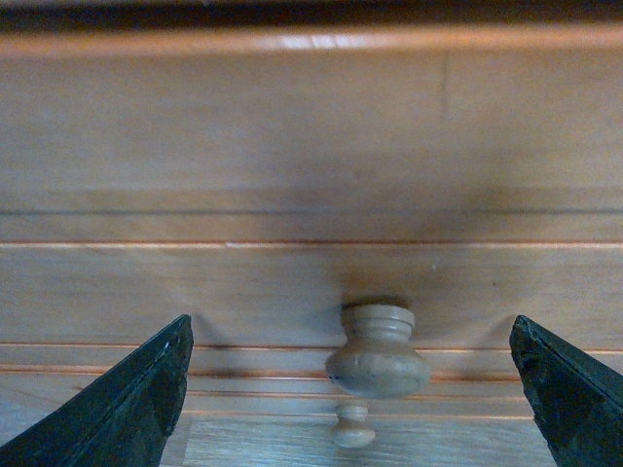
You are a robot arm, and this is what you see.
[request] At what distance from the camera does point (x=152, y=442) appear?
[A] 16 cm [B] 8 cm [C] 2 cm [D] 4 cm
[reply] [B]
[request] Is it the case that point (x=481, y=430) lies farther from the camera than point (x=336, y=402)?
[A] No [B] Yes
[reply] [B]
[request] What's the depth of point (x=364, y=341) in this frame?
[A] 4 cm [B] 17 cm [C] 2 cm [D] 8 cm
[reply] [D]
